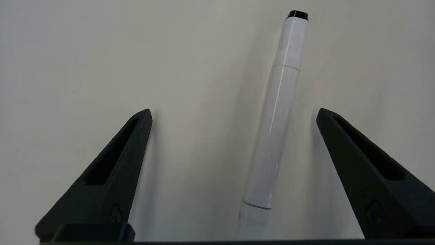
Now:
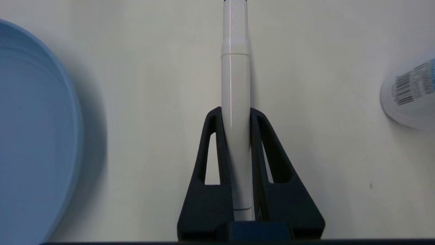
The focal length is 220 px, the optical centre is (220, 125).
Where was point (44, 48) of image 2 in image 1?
out of view
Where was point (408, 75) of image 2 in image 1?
out of view
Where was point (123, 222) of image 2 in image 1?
out of view
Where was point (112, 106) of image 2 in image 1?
out of view
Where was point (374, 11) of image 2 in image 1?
out of view
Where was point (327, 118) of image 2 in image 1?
out of view
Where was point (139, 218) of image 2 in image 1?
out of view
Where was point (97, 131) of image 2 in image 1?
out of view
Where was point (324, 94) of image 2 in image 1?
out of view
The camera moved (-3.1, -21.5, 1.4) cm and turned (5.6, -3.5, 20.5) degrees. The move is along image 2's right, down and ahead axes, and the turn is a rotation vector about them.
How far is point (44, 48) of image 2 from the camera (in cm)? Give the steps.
In image 1: out of view, so can't triangulate
Depth ~ 16.7 cm
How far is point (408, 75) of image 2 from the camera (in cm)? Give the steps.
In image 1: out of view, so can't triangulate
Depth ~ 12.7 cm
